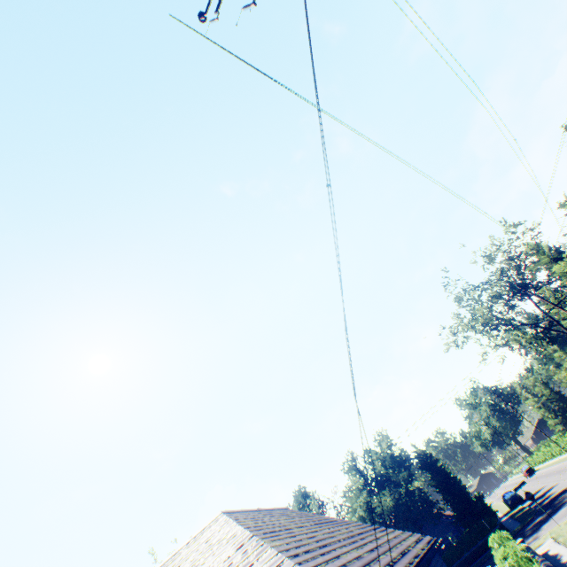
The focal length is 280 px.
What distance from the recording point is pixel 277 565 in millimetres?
6129

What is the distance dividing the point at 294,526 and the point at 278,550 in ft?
12.8

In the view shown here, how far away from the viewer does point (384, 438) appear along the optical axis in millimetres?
37250

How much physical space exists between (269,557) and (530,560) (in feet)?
31.1

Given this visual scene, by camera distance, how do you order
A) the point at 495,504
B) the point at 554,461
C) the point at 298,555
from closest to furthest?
the point at 298,555, the point at 554,461, the point at 495,504

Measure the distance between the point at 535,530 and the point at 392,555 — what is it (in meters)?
23.9

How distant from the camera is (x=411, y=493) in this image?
117 feet

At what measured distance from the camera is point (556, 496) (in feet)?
82.8

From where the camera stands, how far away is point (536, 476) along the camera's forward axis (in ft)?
164

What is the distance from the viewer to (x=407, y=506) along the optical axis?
34312 mm

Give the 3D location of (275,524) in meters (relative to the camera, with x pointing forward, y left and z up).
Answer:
(9.66, 0.26, -8.22)

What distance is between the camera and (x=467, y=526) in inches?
1173

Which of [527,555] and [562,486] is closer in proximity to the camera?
[527,555]

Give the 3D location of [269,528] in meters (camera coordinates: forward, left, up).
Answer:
(8.94, 0.43, -7.72)

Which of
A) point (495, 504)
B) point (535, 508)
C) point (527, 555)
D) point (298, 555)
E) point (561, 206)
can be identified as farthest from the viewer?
point (495, 504)

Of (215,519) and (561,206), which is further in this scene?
(561,206)

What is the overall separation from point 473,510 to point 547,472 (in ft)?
77.2

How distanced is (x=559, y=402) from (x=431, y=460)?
60266 millimetres

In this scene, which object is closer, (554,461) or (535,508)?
(535,508)

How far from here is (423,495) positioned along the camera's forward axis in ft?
99.9

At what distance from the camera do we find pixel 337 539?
28.6ft

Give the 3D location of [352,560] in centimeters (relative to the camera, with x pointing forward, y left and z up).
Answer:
(661, -160, -645)

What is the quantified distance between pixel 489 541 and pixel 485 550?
58.4ft
